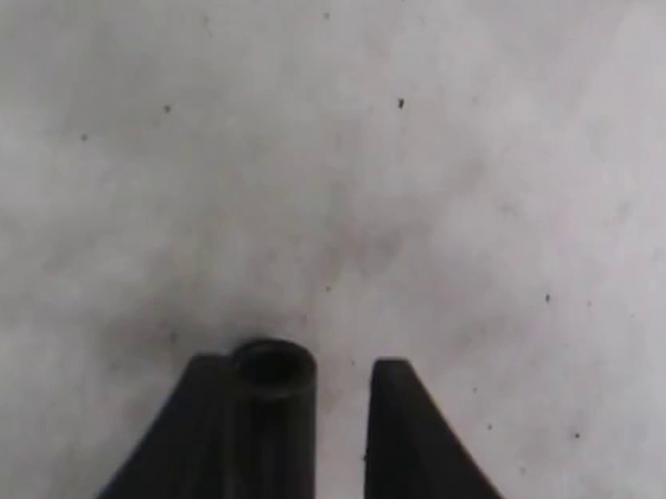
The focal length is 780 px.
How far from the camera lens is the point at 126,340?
13.8 centimetres

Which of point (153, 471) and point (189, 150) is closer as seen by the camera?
point (153, 471)

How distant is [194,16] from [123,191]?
0.032 m

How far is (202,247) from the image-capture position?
14.0 cm

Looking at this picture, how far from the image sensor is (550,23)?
0.541 feet

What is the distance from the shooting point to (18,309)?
0.416ft

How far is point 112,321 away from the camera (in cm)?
13.5

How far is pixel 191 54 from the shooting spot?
0.128 m

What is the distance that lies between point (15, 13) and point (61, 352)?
0.056m

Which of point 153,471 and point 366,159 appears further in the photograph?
point 366,159

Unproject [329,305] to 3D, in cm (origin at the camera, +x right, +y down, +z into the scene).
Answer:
(-0.1, 1.1, 15.8)

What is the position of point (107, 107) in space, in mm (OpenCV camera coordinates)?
(-36, -23, 124)

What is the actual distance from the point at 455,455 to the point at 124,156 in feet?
0.230

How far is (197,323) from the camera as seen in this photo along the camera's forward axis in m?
0.143

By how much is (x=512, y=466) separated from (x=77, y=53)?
0.141m

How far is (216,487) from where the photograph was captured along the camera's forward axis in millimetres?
103
